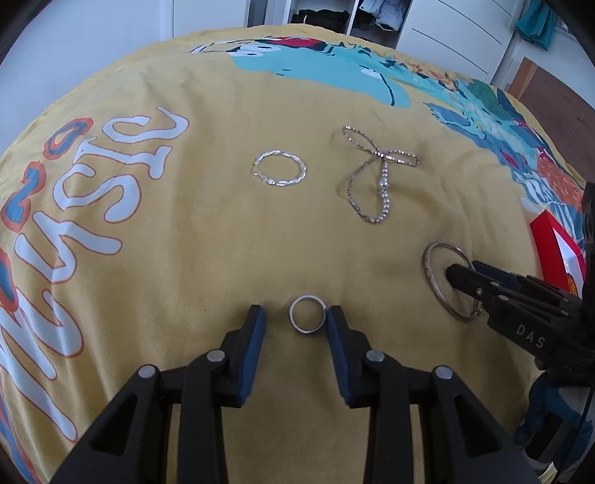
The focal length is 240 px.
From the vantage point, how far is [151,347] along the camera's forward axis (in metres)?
0.086

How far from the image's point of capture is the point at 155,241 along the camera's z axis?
0.116m

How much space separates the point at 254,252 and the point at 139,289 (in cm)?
6.7

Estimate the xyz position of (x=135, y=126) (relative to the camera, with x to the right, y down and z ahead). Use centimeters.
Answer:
(-16.0, -11.7, 17.0)

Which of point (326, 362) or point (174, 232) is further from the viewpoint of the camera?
point (174, 232)

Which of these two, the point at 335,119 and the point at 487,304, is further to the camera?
the point at 335,119

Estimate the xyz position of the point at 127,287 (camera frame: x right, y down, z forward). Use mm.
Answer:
(-89, 23, 97)

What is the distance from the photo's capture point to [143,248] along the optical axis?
11.2cm

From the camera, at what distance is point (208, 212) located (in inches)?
5.33

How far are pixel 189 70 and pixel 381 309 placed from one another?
397mm

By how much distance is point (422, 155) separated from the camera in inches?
8.45

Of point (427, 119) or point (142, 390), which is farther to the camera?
point (427, 119)

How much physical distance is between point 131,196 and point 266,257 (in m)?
0.105

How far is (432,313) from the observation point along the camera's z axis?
12.4 centimetres

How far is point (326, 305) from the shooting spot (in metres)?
0.117

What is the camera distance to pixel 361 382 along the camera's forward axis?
0.066 metres

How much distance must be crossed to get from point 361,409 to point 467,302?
112mm
